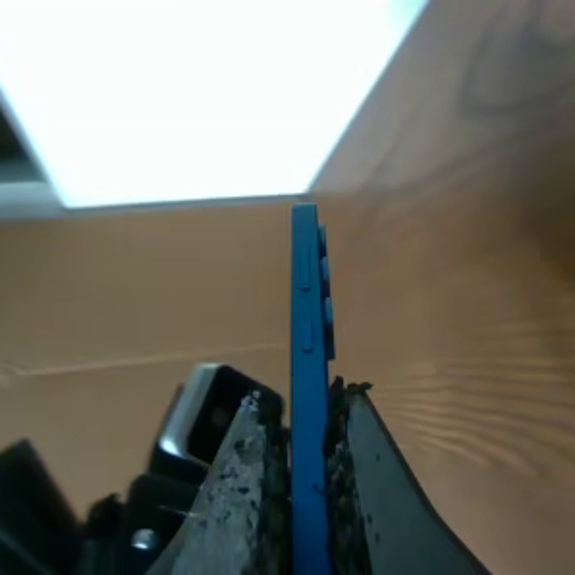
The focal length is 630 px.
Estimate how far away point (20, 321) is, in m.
0.87
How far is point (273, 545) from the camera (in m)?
0.06
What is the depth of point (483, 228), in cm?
44.2
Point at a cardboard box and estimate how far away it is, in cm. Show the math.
Pixel: (64, 323)
Edge pixels: (59, 221), (83, 507)
Size in the image = sqrt((83 - 59)^2 + (507 - 221)^2) = 287 px
True size: about 39.5 cm
Distance from the camera = focal length * true size / size in the image = 630 * 39.5 / 287 = 86.7 cm
